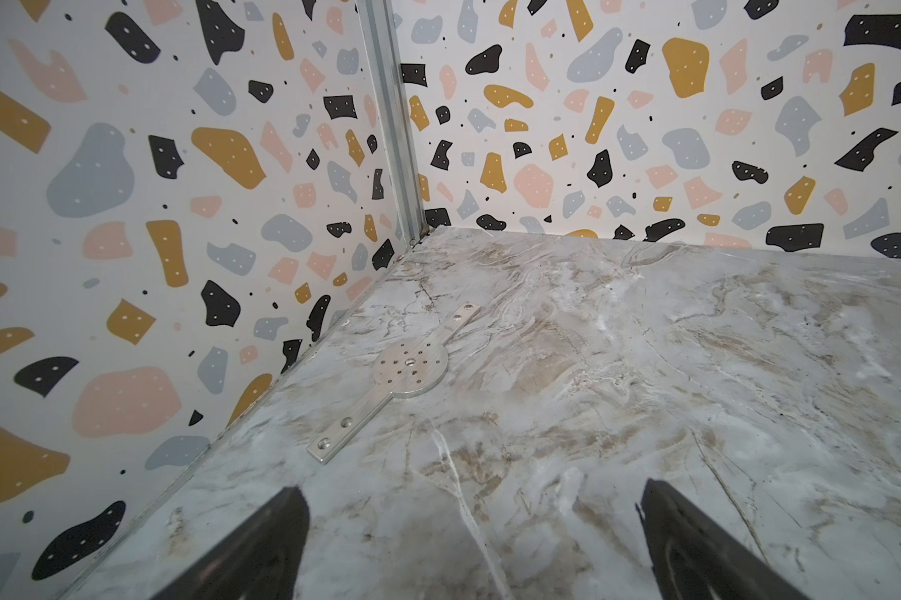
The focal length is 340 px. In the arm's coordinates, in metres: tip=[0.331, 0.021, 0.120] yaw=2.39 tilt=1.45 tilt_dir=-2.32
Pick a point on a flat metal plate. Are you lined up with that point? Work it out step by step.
Flat metal plate: at (401, 374)
Where the gripper would land if lowered vertically: below the picture
Gap right in the picture ≈ -0.065 m
Gap up in the picture ≈ 0.166 m
Picture right, in the arm's axes = (cos(yaw), sin(yaw)) = (cos(2.39), sin(2.39)) = (-0.731, 0.683)
Picture up, in the arm's axes = (-sin(yaw), cos(yaw)) = (-0.683, -0.731)
Move = gap right * picture right + gap up * picture up = -0.065 * (-0.731, 0.683) + 0.166 * (-0.683, -0.731) = (-0.066, -0.166) m
New position = tip + move = (0.331, 0.021) + (-0.066, -0.166) = (0.265, -0.145) m
Length of the move = sqrt((-0.066)^2 + (-0.166)^2) = 0.179 m
Lined up (within 0.02 m)? 0.179 >= 0.02, so no
